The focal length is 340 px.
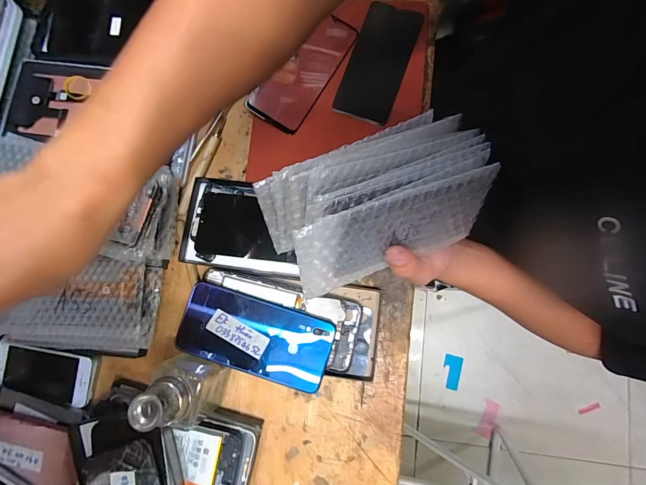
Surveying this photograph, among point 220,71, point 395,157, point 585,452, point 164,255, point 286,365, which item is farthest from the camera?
point 585,452

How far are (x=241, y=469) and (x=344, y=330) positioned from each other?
0.178 m

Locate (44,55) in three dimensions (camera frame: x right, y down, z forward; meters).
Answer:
(-0.309, -0.207, 0.382)

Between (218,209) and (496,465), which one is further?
(496,465)

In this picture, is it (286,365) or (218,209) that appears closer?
(286,365)

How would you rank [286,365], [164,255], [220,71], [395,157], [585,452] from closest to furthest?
1. [220,71]
2. [395,157]
3. [286,365]
4. [164,255]
5. [585,452]

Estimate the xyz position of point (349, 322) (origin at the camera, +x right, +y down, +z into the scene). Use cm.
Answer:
(3.0, 8.8, 38.1)

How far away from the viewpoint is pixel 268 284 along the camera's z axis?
378 millimetres

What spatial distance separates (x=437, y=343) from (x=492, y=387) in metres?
0.191

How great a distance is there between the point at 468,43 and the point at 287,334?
1.490 ft

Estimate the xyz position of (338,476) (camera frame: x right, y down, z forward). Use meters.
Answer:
(0.016, 0.248, 0.366)

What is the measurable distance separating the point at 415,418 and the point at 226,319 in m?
0.858

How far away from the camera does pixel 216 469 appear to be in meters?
0.349

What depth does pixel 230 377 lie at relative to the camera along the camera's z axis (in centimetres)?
38.9

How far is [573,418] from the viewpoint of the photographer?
94.8cm

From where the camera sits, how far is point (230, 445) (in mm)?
355

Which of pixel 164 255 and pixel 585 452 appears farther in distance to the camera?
pixel 585 452

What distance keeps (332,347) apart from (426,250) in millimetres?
142

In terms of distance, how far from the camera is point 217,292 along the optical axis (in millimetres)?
363

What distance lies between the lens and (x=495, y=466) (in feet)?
3.091

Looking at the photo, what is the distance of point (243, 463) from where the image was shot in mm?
359

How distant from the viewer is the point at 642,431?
914mm

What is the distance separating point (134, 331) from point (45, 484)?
18.6 centimetres
